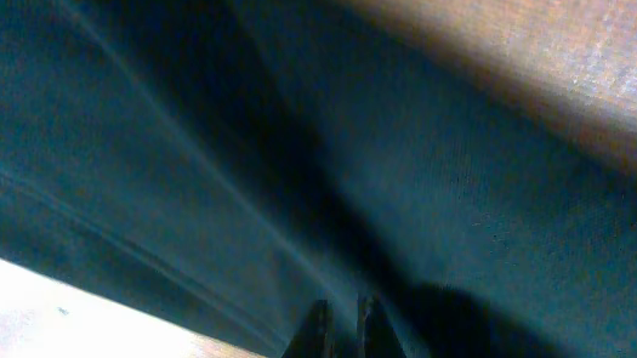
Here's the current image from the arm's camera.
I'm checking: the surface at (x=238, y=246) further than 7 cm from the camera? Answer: yep
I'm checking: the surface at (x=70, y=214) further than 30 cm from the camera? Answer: nope
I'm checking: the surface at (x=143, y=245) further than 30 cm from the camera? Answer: nope
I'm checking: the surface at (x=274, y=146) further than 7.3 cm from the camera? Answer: yep
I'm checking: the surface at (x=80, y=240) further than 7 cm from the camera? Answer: yep
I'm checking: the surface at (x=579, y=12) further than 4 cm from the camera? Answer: yep
